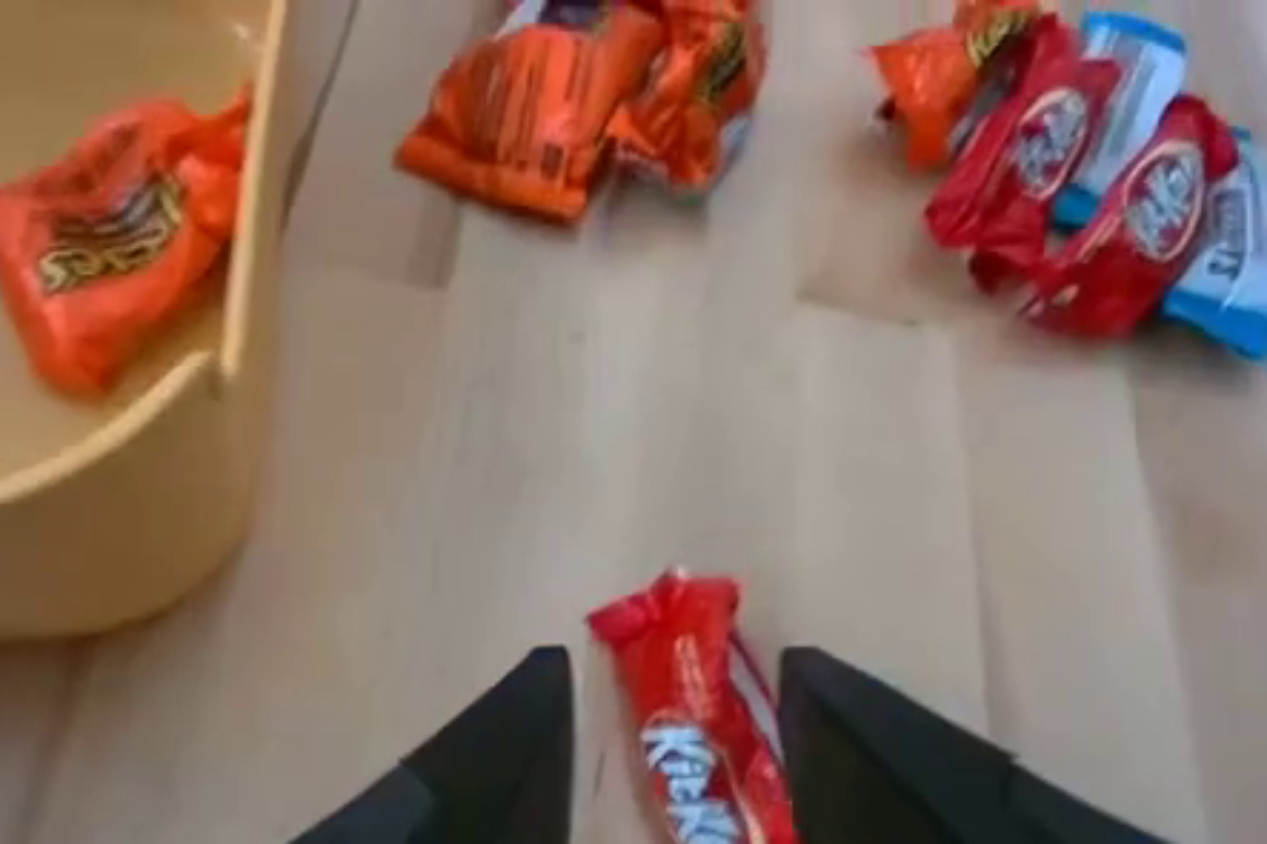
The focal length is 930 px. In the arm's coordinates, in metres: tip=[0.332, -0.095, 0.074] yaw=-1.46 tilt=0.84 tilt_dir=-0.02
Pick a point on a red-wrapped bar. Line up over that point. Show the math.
Red-wrapped bar: pixel (713, 825)
Spot straight below the gripper: (592, 814)
Error right in the picture ≈ 0.020 m
Error up in the picture ≈ -0.005 m
Picture right, in the arm's axes = (cos(yaw), sin(yaw)) = (cos(-1.46), sin(-1.46)) = (0.111, -0.994)
Picture up, in the arm's axes = (-sin(yaw), cos(yaw)) = (0.994, 0.111)
Move = error right * picture right + error up * picture up = 0.020 * (0.111, -0.994) + (-0.005) * (0.994, 0.111) = (-0.003, -0.020) m
Target = tip + move = (0.332, -0.095) + (-0.003, -0.020) = (0.329, -0.115) m
Length of the move = sqrt((-0.003)^2 + (-0.020)^2) = 0.02022 m
Lined up already (within 0.02 m)? 0.02022 >= 0.02, so no
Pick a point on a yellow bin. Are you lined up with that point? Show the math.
Yellow bin: pixel (15, 545)
Spot straight below the gripper: (592, 814)
Error right in the picture ≈ -0.086 m
Error up in the picture ≈ 0.022 m
Picture right, in the arm's axes = (cos(yaw), sin(yaw)) = (cos(-1.46), sin(-1.46)) = (0.111, -0.994)
Picture up, in the arm's axes = (-sin(yaw), cos(yaw)) = (0.994, 0.111)
Move = error right * picture right + error up * picture up = -0.086 * (0.111, -0.994) + 0.022 * (0.994, 0.111) = (0.012, 0.088) m
Target = tip + move = (0.332, -0.095) + (0.012, 0.088) = (0.344, -0.007) m
Length of the move = sqrt(0.012^2 + 0.088^2) = 0.089 m
Lined up (within 0.02 m)? 0.089 >= 0.02, so no
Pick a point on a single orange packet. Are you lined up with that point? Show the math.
Single orange packet: pixel (101, 236)
Spot straight below the gripper: (592, 814)
Error right in the picture ≈ -0.109 m
Error up in the picture ≈ 0.114 m
Picture right, in the arm's axes = (cos(yaw), sin(yaw)) = (cos(-1.46), sin(-1.46)) = (0.111, -0.994)
Picture up, in the arm's axes = (-sin(yaw), cos(yaw)) = (0.994, 0.111)
Move = error right * picture right + error up * picture up = -0.109 * (0.111, -0.994) + 0.114 * (0.994, 0.111) = (0.101, 0.121) m
Target = tip + move = (0.332, -0.095) + (0.101, 0.121) = (0.433, 0.026) m
Length of the move = sqrt(0.101^2 + 0.121^2) = 0.158 m
Lined up (within 0.02 m)? 0.158 >= 0.02, so no
